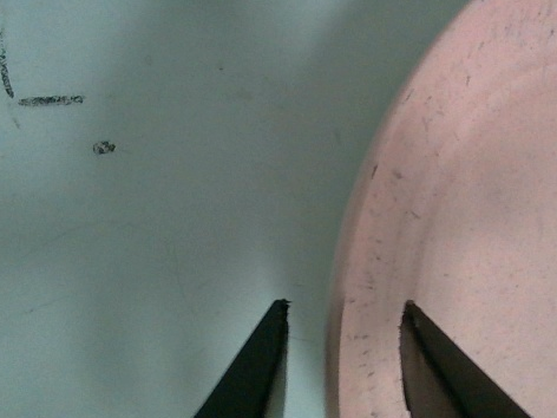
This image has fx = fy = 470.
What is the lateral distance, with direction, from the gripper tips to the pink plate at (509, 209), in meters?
0.060 m to the right
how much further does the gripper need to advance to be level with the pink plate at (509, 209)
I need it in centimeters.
roughly 5.1 cm
